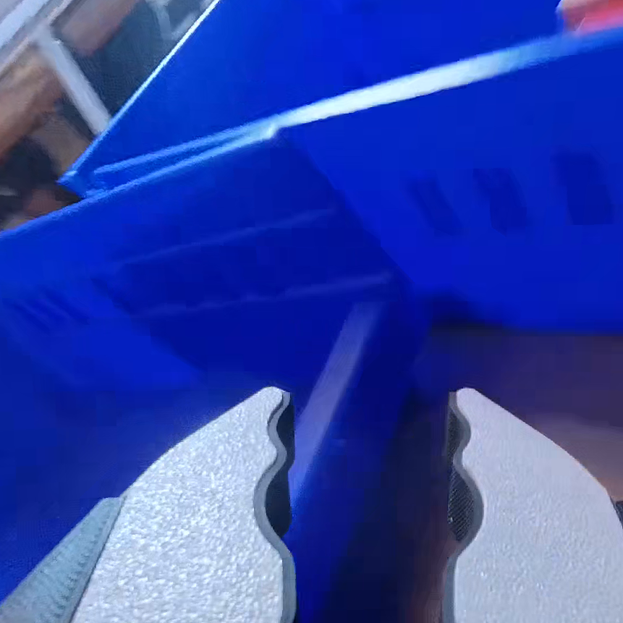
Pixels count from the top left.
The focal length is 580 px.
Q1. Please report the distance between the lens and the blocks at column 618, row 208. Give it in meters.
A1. 0.143 m

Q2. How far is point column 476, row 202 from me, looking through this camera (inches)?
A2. 6.5 in

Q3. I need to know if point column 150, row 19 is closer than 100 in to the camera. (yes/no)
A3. yes

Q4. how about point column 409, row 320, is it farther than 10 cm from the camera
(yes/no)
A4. yes

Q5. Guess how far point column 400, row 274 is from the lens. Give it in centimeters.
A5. 20.4 cm

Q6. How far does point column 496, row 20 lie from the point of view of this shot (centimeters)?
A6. 34.3 cm

